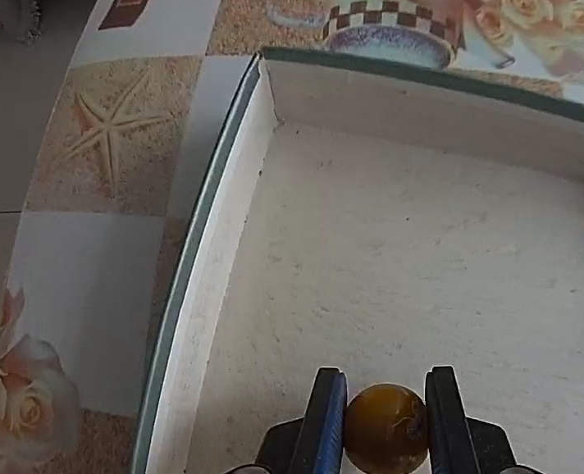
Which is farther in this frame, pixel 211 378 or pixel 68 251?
pixel 68 251

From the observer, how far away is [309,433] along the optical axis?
0.301 feet

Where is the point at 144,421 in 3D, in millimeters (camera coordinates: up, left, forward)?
(-42, 36, 110)

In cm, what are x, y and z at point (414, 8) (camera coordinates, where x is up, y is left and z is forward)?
(8.7, -4.3, 17.3)

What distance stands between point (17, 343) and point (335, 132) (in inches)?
5.09

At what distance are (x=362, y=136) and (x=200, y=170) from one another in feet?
0.175

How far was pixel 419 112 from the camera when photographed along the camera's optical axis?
0.454 ft

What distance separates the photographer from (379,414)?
0.107 meters

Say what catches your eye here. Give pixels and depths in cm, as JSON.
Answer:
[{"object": "dark yellow cherry tomato", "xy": [387, 435], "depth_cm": 10.5}, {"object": "white box", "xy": [465, 87], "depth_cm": 12.6}]

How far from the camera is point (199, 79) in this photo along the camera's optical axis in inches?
6.87

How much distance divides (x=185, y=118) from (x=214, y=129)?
12mm

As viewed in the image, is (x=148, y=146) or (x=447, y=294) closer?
(x=447, y=294)

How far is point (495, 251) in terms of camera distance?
139 mm

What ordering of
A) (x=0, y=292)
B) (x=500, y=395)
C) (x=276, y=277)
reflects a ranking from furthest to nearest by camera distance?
(x=0, y=292), (x=276, y=277), (x=500, y=395)

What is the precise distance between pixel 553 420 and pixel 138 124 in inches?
6.50

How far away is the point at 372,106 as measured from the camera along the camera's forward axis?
0.142m

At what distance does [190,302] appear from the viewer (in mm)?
123

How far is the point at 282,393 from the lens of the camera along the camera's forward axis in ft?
0.446
